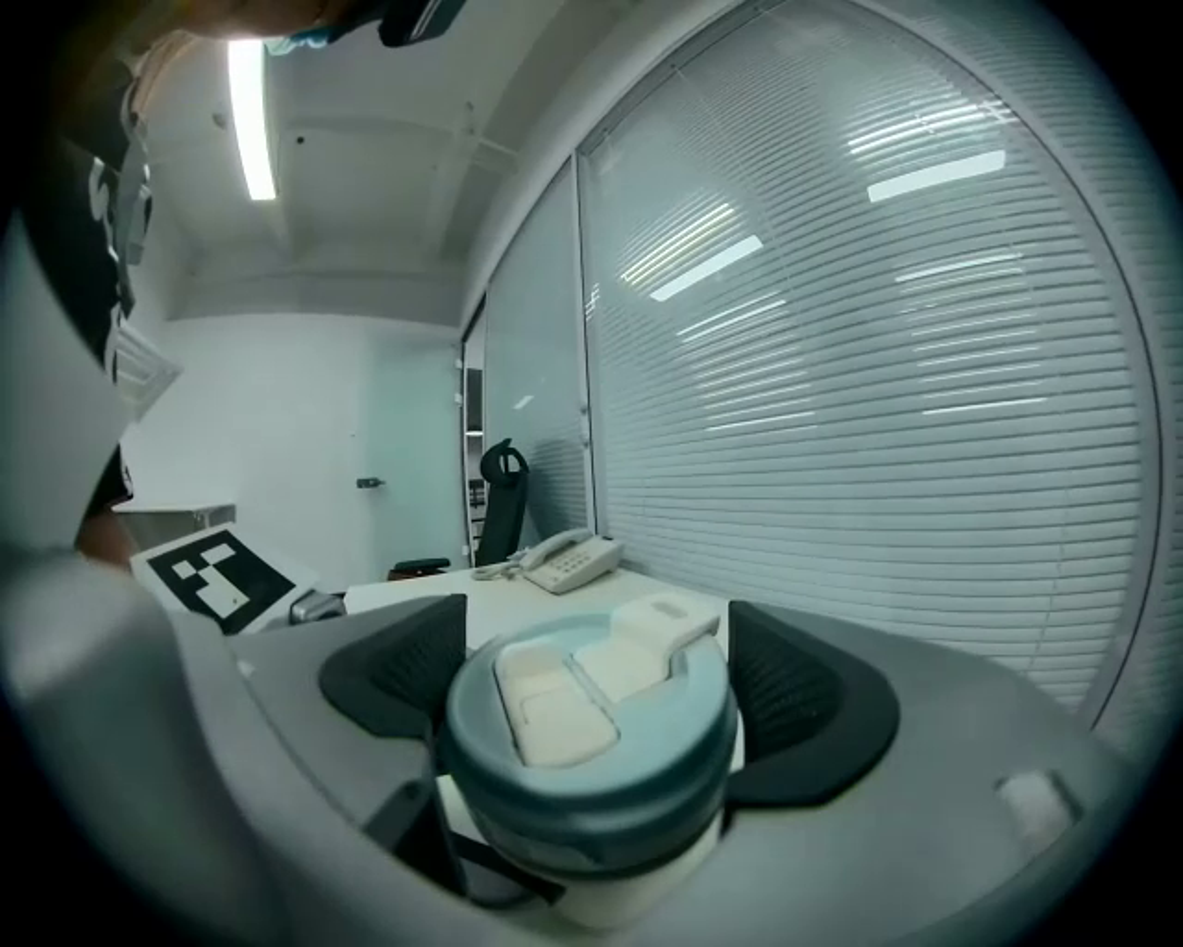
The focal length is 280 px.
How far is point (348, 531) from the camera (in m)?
1.831
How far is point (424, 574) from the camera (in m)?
1.005
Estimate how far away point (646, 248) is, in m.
0.601
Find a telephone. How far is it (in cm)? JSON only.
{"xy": [573, 557], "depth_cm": 62.9}
